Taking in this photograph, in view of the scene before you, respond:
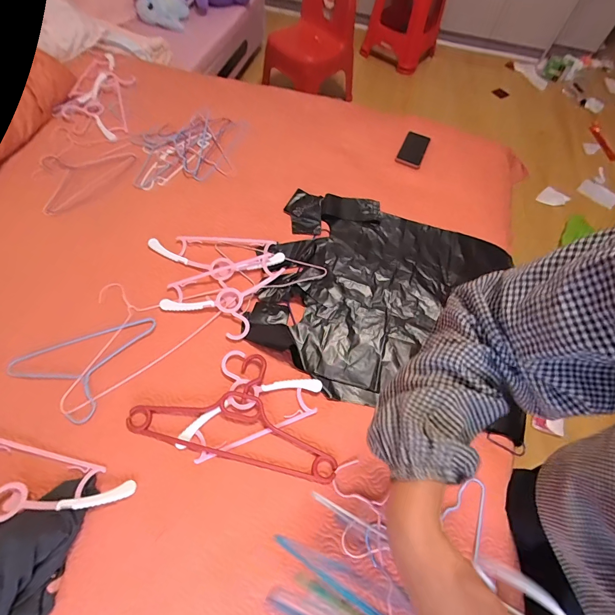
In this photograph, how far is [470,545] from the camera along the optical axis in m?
0.581

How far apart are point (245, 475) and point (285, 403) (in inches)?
5.59

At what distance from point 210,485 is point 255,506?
0.086 m

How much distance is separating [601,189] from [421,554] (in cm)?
225.8

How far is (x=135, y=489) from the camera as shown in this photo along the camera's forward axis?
58.8 cm

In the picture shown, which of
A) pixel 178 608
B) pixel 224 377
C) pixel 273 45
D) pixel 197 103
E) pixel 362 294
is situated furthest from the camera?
pixel 273 45

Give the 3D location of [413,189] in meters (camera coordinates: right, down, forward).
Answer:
(0.319, -0.357, 1.042)

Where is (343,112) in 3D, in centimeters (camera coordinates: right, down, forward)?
(12.1, -65.3, 116.0)

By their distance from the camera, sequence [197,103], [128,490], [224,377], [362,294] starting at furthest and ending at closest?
[197,103], [362,294], [224,377], [128,490]

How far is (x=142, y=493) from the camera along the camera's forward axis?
1.928ft

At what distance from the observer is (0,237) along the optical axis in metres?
0.823

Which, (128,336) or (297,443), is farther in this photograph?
(128,336)

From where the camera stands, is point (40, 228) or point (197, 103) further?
point (197, 103)

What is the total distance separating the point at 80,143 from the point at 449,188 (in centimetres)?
113.0

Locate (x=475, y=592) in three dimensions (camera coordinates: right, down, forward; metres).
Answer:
(0.114, 0.194, 0.236)

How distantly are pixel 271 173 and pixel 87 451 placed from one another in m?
0.807

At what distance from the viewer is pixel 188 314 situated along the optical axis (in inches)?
29.32

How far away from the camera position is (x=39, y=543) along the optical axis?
20.11 inches

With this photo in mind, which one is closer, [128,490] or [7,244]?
[128,490]

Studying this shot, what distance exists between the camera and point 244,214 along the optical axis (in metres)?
0.919

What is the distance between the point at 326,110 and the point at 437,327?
1.050 m

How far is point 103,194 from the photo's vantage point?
0.932 m

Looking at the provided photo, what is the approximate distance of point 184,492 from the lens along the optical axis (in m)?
0.593
